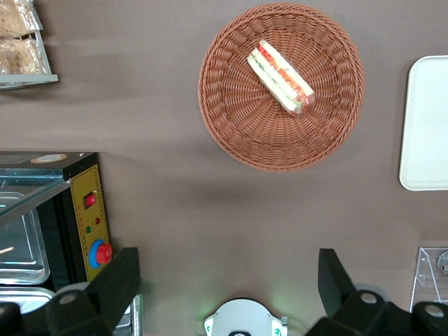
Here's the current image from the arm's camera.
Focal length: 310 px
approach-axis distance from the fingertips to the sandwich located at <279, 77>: 351 millimetres
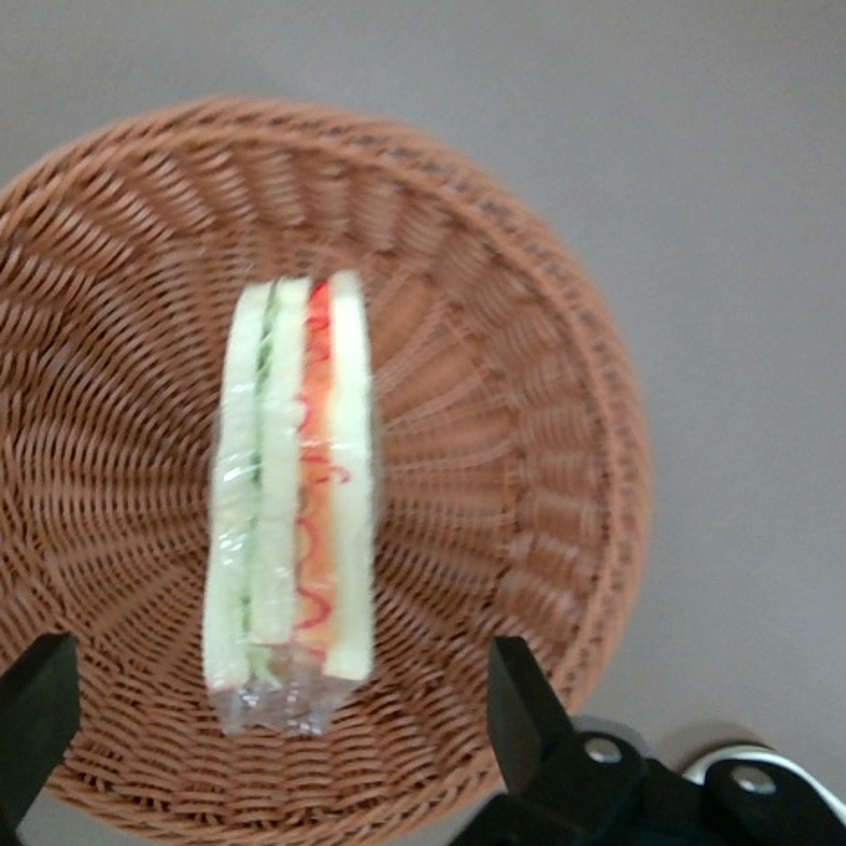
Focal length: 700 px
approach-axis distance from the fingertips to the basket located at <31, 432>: 146 millimetres
